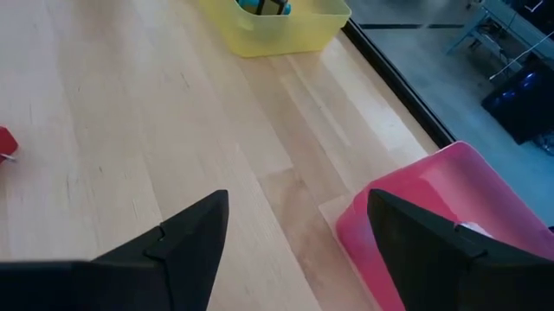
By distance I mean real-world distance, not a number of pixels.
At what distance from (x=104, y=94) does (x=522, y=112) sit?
284.5cm

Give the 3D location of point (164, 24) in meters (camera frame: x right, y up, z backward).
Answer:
(-0.144, 0.170, -0.363)

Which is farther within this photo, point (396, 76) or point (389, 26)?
point (389, 26)

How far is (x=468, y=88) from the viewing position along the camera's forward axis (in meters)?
2.491

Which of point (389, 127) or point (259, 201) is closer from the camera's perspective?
point (259, 201)

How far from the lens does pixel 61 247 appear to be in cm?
19.7

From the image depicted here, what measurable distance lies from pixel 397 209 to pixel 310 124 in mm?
269

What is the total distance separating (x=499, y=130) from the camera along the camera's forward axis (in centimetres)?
224.7

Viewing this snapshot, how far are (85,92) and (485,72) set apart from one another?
11.104ft

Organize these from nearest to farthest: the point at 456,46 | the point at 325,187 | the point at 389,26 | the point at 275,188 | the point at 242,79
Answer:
the point at 275,188
the point at 325,187
the point at 242,79
the point at 389,26
the point at 456,46

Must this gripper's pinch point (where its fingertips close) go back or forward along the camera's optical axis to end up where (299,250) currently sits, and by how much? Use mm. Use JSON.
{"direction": "forward", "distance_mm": 144}

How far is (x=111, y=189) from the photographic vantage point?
0.753ft

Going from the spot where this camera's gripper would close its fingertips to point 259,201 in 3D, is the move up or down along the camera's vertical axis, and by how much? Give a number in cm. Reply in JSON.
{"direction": "down", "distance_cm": 2.6}

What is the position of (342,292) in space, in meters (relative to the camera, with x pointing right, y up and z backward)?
(0.058, -0.121, -0.245)

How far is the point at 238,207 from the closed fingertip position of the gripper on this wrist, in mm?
158

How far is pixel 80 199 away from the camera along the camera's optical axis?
218 mm

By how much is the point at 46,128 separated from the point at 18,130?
0.060 ft

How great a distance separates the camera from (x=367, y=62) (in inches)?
18.78

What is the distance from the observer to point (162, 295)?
0.057 m

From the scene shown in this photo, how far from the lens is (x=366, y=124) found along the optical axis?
0.385 metres

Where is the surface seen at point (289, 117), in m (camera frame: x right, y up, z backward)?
(0.017, 0.046, -0.344)

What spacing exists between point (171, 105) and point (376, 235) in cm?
25.7

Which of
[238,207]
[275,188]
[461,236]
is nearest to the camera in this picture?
[461,236]

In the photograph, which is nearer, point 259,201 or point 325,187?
point 259,201

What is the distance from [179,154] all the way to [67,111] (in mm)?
107

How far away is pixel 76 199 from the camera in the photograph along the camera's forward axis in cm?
21.7

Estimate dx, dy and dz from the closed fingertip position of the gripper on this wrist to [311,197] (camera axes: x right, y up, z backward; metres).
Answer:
(0.026, -0.025, -0.180)
